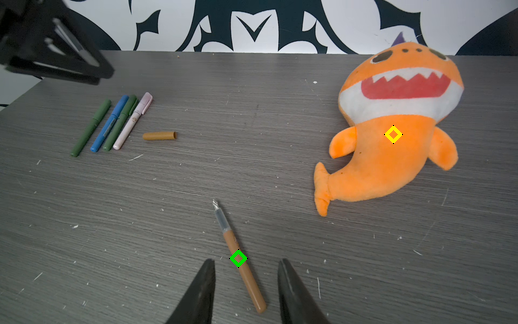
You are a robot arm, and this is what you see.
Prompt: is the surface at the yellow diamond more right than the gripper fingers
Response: yes

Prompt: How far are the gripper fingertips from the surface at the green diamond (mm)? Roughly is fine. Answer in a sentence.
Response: The distance separating the surface at the green diamond from the fingertips is 113mm.

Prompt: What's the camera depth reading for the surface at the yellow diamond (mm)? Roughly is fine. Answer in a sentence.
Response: Relative to the camera, the surface at the yellow diamond sits at a depth of 197mm.

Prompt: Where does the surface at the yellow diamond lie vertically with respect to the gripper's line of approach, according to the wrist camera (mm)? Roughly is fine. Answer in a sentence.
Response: Measured in the wrist cam image, the surface at the yellow diamond's vertical distance from the end effector's aim line is 26mm up.

